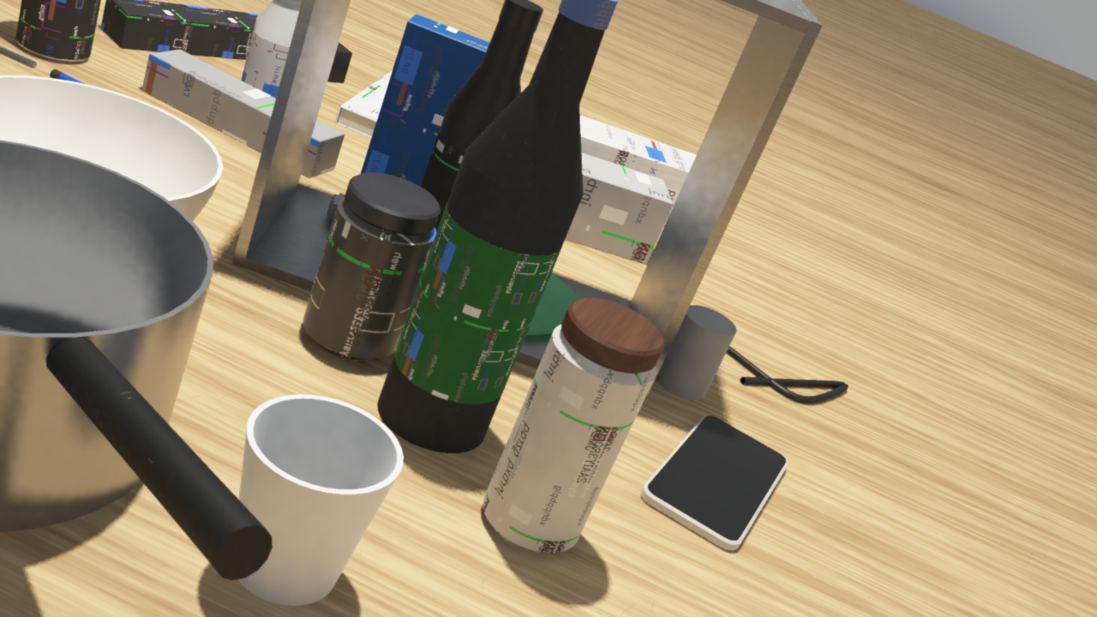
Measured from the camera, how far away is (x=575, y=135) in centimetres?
66.3

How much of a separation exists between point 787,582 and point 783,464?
13.7 centimetres

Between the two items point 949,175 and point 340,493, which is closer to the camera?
point 340,493

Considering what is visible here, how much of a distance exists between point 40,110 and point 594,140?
1.856 feet

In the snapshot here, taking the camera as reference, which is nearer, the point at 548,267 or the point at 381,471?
the point at 381,471

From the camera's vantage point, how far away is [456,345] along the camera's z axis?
0.696 metres

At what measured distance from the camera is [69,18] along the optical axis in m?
1.038

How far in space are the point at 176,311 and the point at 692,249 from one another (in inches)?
16.93

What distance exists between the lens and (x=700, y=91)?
192.9 centimetres

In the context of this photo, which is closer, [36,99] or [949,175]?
[36,99]

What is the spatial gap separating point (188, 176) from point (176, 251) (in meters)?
0.213

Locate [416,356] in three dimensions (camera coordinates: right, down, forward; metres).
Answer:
(-0.082, 0.030, 0.710)

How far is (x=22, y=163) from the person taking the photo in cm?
64.6

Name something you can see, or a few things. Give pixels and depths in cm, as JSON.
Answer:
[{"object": "phone", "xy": [716, 482], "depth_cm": 80.7}]

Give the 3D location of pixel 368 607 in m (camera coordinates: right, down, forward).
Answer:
(-0.094, 0.155, 0.589)

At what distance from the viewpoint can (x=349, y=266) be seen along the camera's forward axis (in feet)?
2.476

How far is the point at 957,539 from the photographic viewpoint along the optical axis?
879mm

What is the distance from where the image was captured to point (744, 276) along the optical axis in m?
1.219
